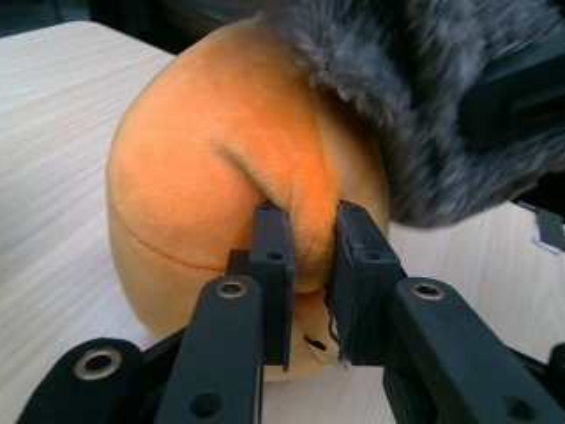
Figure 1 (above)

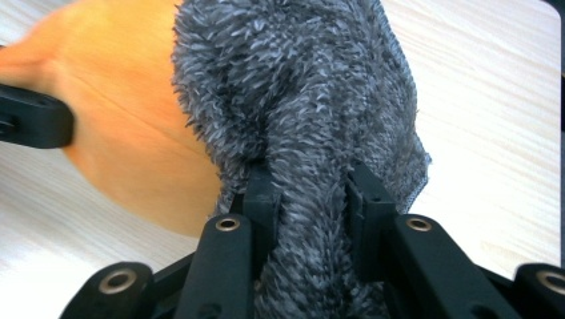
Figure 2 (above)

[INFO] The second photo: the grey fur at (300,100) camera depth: 8.4 centimeters
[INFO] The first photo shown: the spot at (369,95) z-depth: 10.1 centimeters
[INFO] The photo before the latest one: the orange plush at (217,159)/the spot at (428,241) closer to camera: The orange plush at (217,159)
